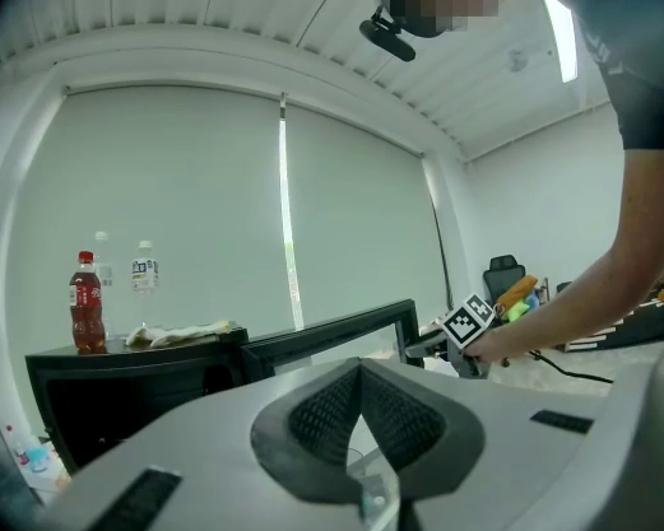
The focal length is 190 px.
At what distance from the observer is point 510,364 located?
1366 mm

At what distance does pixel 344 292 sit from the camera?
1223 millimetres

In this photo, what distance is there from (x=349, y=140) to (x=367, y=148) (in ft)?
0.654

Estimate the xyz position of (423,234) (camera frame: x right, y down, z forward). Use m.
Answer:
(0.919, -0.311, 1.788)

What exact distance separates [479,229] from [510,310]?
1.223 meters

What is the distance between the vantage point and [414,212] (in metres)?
1.778

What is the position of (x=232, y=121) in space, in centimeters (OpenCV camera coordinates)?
(-66.7, -92.5, 102.2)

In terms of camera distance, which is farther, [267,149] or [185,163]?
[267,149]

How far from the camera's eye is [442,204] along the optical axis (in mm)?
1950

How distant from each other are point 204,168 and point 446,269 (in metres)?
2.327

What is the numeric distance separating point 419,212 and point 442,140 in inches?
48.73

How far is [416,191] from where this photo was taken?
186.4 centimetres

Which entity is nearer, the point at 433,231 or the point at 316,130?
the point at 316,130

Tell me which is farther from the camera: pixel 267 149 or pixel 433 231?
pixel 433 231

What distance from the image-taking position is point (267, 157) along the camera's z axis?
3.640 feet

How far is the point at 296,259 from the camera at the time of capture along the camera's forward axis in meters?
1.101

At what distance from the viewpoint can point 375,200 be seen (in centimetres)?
151.0
